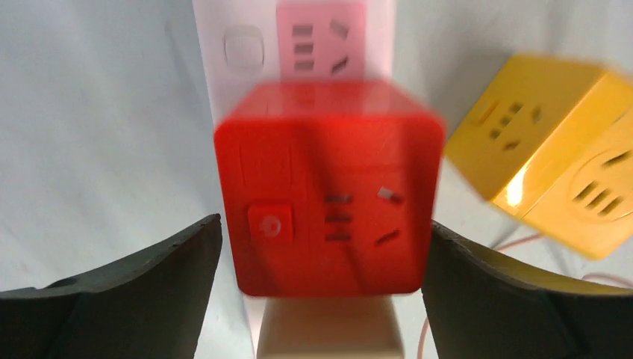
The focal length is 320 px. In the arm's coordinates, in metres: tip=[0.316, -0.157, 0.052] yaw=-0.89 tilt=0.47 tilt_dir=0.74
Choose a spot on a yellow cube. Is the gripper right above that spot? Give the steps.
Yellow cube: pixel (539, 146)
Where the gripper would land: (315, 221)
Error right in the picture ≈ 0.080 m
Error up in the picture ≈ 0.042 m
Picture right, in the arm's axes = (cos(yaw), sin(yaw)) = (cos(-0.89), sin(-0.89)) = (0.629, -0.777)
Picture up, in the arm's axes = (-sin(yaw), cos(yaw)) = (0.777, 0.629)
Move = error right × picture right + error up × picture up = 0.080 × (0.629, -0.777) + 0.042 × (0.777, 0.629) = (0.083, -0.036) m
Target = tip + move = (0.316, -0.157) + (0.083, -0.036) = (0.399, -0.193) m
Length of the move = √(0.083² + (-0.036)²) = 0.090 m
Lined up (within 0.02 m)? 0.090 ≥ 0.02, so no
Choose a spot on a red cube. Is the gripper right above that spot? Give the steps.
Red cube: pixel (328, 147)
Where the gripper would land: (315, 221)
Error right in the picture ≈ 0.005 m
Error up in the picture ≈ 0.051 m
Picture right, in the arm's axes = (cos(yaw), sin(yaw)) = (cos(-0.89), sin(-0.89)) = (0.629, -0.777)
Picture up, in the arm's axes = (-sin(yaw), cos(yaw)) = (0.777, 0.629)
Move = error right × picture right + error up × picture up = 0.005 × (0.629, -0.777) + 0.051 × (0.777, 0.629) = (0.043, 0.028) m
Target = tip + move = (0.316, -0.157) + (0.043, 0.028) = (0.359, -0.129) m
Length of the move = √(0.043² + 0.028²) = 0.051 m
Lined up (within 0.02 m)? 0.051 ≥ 0.02, so no
